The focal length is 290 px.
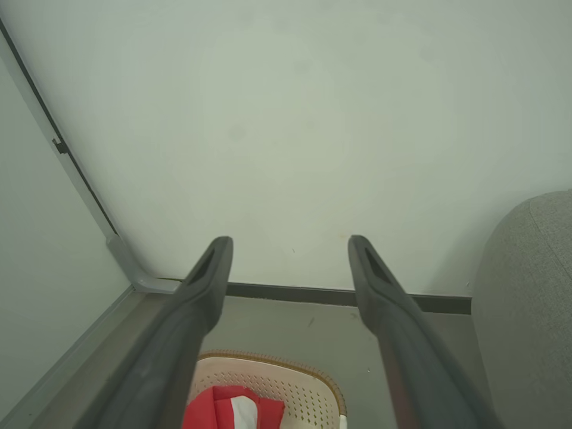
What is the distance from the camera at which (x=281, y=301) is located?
77.7 centimetres

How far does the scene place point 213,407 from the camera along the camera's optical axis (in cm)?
38.7

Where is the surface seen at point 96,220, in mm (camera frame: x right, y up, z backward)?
(-501, -15, -795)

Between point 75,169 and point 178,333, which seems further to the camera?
point 75,169

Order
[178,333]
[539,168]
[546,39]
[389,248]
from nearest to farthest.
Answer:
[178,333], [546,39], [539,168], [389,248]

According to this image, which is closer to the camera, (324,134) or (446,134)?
(446,134)

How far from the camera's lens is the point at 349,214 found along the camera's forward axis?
579 millimetres

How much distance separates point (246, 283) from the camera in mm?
798

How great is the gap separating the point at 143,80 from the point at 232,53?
20.2cm

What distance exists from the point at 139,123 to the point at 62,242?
35.4 centimetres

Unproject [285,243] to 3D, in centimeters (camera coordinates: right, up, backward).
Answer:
(-0.1, -6.8, -67.6)

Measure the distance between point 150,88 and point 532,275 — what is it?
67.8 cm

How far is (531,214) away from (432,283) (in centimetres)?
27.8

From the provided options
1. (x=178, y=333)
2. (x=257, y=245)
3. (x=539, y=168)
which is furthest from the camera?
(x=257, y=245)

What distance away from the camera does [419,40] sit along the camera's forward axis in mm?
400

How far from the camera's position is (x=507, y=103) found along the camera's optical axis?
396mm

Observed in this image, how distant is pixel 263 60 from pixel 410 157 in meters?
0.287

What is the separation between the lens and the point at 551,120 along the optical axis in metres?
0.384

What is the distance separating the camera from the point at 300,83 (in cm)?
48.7

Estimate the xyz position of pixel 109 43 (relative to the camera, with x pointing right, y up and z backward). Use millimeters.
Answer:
(-324, 315, -567)

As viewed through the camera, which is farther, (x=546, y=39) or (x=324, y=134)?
(x=324, y=134)

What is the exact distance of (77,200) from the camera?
75.1 cm

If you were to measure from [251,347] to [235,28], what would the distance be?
63.2 cm
